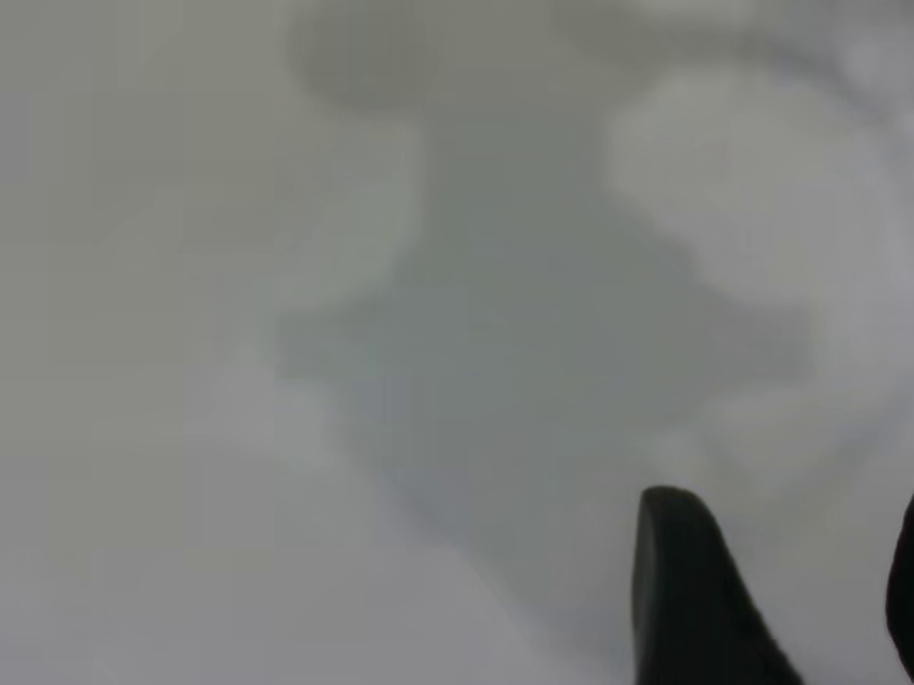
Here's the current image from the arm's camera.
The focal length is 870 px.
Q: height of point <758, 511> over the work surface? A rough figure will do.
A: It's 0 mm up.
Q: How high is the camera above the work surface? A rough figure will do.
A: The camera is at 261 mm.
